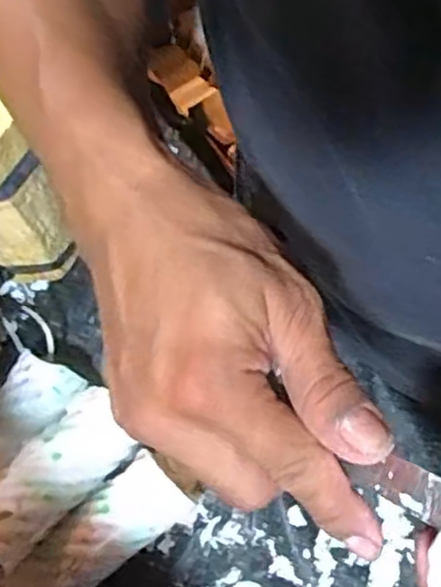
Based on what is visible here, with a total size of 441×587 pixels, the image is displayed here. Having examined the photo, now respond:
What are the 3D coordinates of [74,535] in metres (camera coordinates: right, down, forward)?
(-0.100, 0.171, 0.505)

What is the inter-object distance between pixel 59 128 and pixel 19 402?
0.980 ft

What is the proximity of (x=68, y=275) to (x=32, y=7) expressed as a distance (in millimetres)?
327

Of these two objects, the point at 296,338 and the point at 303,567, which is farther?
the point at 303,567

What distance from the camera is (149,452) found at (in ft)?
1.763

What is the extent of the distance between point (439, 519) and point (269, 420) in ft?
0.212

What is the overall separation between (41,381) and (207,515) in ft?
0.520

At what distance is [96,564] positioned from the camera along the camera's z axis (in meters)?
0.500

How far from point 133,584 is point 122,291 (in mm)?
344

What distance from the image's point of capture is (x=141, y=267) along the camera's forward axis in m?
0.259

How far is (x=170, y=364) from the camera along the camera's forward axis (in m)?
0.236

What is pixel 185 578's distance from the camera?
525mm

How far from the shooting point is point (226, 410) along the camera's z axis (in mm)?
229

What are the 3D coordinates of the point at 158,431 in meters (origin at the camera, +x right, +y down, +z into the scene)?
(-0.020, 0.048, 0.246)

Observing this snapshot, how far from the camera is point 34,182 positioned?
0.546 meters

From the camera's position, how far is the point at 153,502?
1.692ft

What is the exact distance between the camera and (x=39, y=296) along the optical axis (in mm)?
632

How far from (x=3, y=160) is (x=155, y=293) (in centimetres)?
30.0

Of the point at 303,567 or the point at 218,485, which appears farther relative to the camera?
the point at 303,567

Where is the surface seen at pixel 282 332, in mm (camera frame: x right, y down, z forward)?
(22, 14, 244)
